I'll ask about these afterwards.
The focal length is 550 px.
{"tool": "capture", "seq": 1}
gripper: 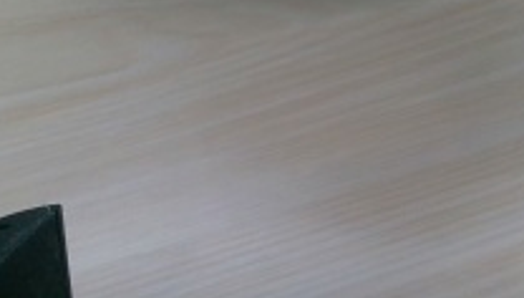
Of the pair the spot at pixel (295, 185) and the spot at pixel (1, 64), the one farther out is the spot at pixel (1, 64).
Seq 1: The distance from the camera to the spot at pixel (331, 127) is 16.6 cm.
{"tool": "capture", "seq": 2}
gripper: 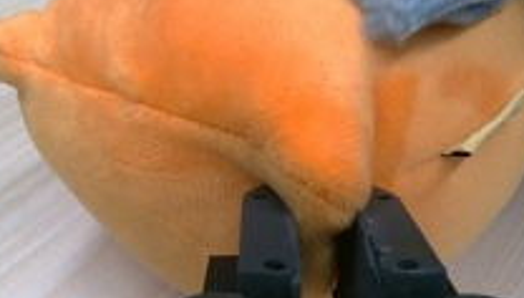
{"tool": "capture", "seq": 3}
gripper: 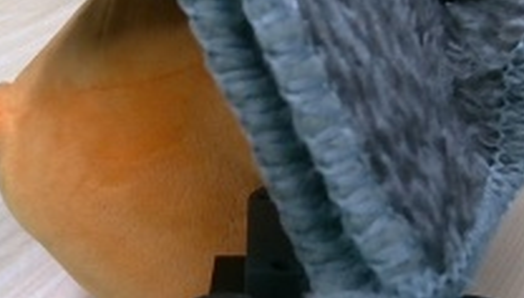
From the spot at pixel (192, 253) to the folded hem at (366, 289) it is 5.2 cm.
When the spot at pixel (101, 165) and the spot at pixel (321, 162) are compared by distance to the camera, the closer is the spot at pixel (321, 162).
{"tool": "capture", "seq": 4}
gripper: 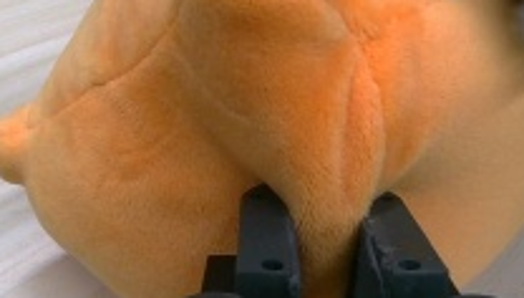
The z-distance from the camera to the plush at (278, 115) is 9.0 cm.
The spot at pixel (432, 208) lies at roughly 11.2 cm from the camera.
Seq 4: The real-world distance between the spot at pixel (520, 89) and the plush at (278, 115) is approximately 5.3 cm.
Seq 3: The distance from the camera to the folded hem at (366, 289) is 6.7 cm.
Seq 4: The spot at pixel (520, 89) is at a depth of 11.0 cm.
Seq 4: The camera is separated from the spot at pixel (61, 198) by 11.9 cm.
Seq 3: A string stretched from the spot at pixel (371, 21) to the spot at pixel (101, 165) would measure 6.5 cm.
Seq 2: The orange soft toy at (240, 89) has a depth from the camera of 9.0 cm.
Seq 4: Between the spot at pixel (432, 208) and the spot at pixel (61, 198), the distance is 7.9 cm.
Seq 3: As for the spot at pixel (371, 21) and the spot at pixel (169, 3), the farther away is the spot at pixel (169, 3).
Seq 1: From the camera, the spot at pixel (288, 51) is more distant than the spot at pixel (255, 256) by 4.5 cm.
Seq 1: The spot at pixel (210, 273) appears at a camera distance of 13.7 cm.
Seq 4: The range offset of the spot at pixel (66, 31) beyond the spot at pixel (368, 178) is 15.6 cm.
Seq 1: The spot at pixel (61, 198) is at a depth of 15.0 cm.
